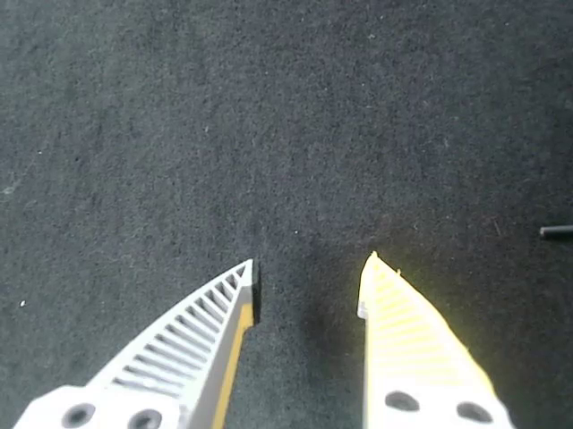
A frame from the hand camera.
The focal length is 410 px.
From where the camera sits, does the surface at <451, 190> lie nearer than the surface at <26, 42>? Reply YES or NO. YES.
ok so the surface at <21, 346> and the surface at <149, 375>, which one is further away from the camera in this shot The surface at <21, 346>.
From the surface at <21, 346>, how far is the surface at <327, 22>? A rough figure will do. About 179 mm.
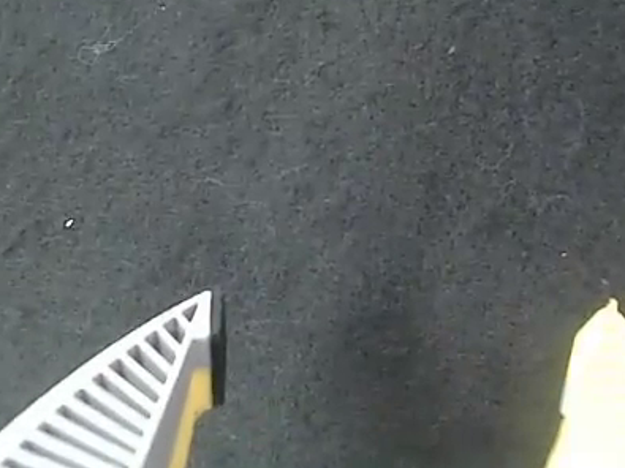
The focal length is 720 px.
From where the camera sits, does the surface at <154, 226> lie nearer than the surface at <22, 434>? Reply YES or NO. NO.
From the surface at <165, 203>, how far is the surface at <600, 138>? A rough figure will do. About 103 mm.
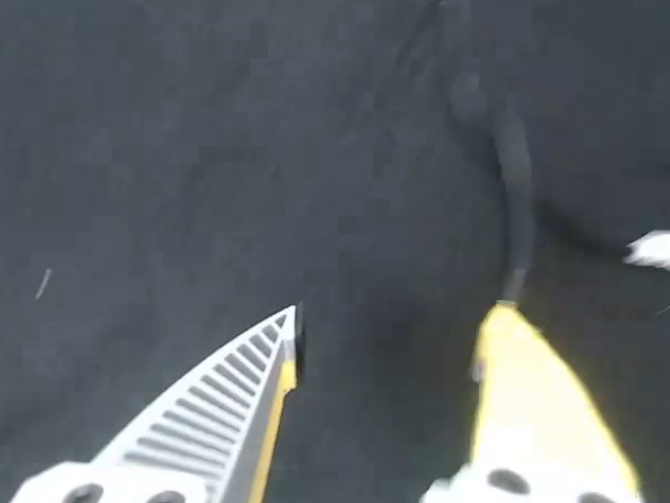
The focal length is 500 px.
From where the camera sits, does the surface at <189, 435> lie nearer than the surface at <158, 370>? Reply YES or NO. YES.
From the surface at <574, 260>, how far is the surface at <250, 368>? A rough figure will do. About 146 mm.
